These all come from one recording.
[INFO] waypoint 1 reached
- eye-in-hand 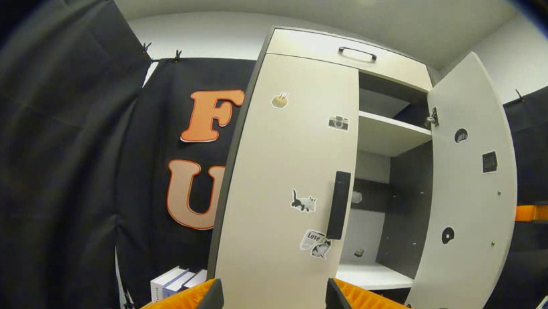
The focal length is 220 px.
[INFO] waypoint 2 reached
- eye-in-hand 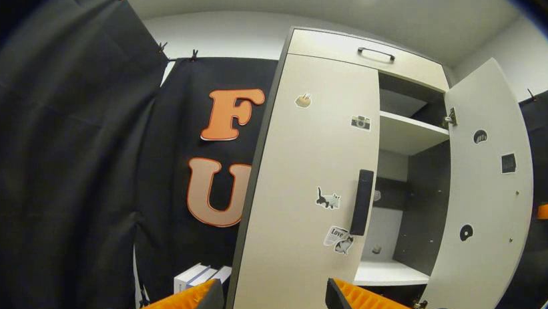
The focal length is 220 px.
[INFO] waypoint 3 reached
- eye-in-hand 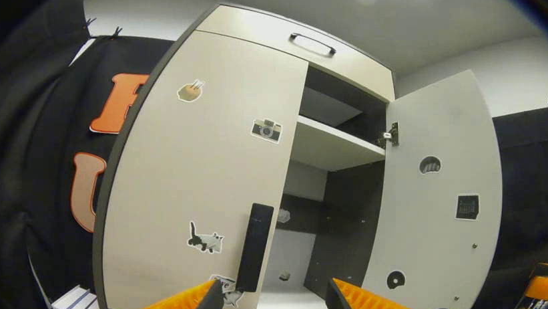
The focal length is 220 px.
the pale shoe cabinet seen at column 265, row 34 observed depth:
39.7 cm
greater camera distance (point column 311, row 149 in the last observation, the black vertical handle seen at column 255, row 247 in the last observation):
point column 311, row 149 in the last observation
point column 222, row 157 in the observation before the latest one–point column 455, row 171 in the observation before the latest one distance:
89.0 cm
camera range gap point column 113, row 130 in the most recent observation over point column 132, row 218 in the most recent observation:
40.3 cm
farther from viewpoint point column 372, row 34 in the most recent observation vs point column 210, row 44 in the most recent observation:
point column 372, row 34 in the most recent observation
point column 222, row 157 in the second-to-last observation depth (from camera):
94.8 cm
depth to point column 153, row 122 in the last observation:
27.6 cm
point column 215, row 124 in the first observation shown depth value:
94.4 cm
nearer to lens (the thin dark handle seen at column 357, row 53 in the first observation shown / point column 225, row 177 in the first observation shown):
point column 225, row 177 in the first observation shown
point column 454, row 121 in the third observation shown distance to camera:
27.1 cm
